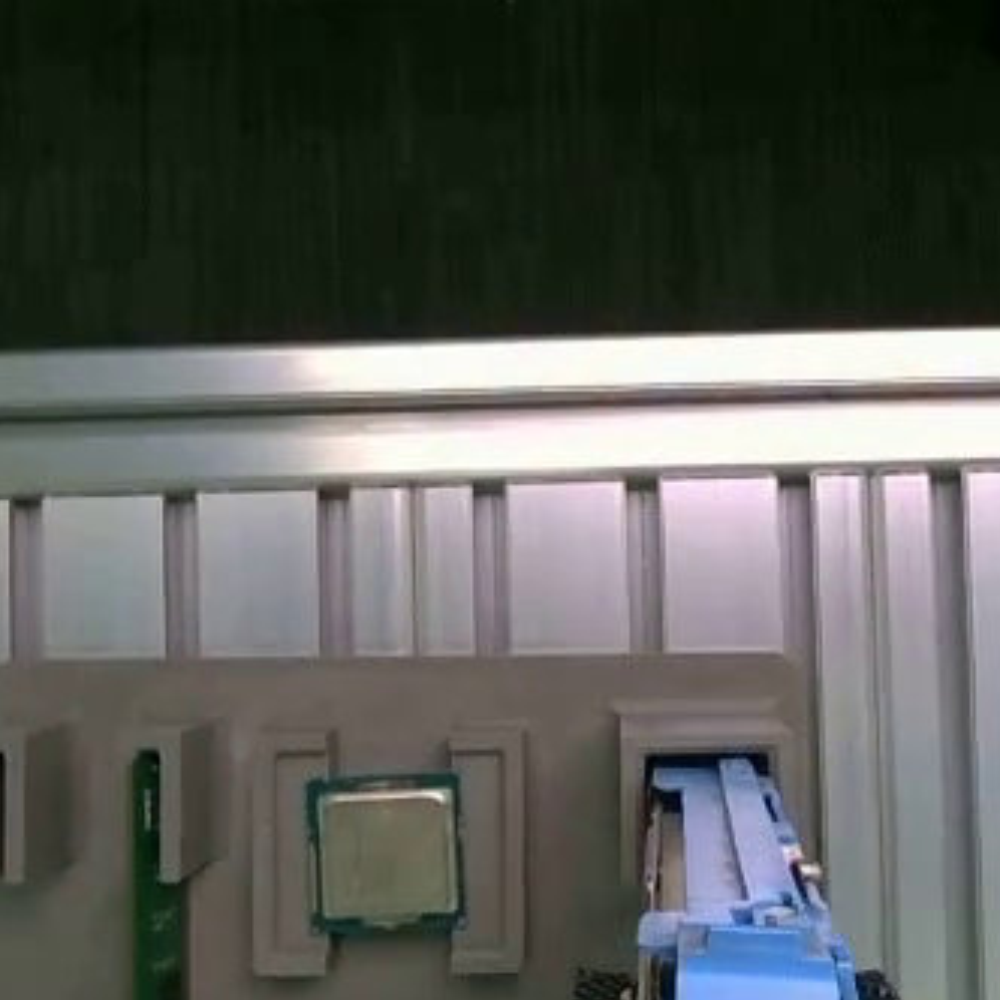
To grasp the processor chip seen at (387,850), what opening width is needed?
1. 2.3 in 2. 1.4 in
2. 1.4 in

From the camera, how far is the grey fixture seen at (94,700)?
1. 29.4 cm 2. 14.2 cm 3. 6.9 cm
1. 29.4 cm

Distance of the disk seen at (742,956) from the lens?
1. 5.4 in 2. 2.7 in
1. 5.4 in

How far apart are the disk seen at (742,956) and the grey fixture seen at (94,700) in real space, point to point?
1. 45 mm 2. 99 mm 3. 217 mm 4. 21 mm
3. 217 mm

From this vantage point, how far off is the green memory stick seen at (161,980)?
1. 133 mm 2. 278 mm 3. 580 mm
2. 278 mm

